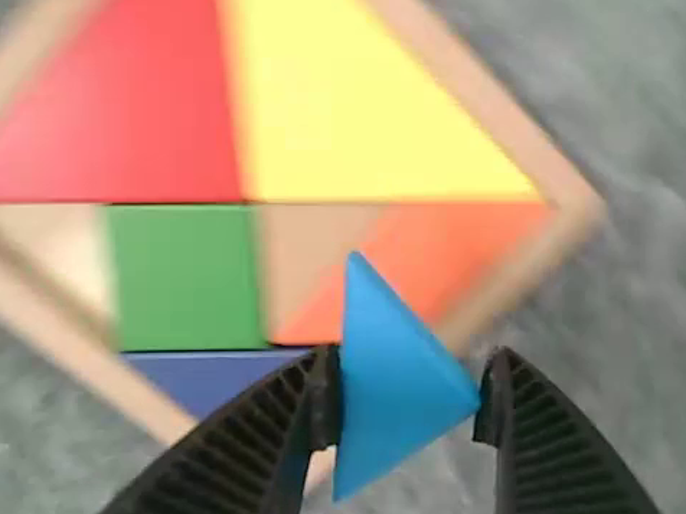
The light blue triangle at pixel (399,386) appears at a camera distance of twelve centimetres.
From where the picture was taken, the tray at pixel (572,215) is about sixteen centimetres away.
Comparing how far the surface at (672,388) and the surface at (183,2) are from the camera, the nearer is the surface at (183,2).
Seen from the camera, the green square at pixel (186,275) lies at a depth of sixteen centimetres.
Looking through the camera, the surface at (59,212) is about sixteen centimetres away.
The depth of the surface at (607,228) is seventeen centimetres.
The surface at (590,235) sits seventeen centimetres from the camera.
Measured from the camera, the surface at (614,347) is seventeen centimetres away.
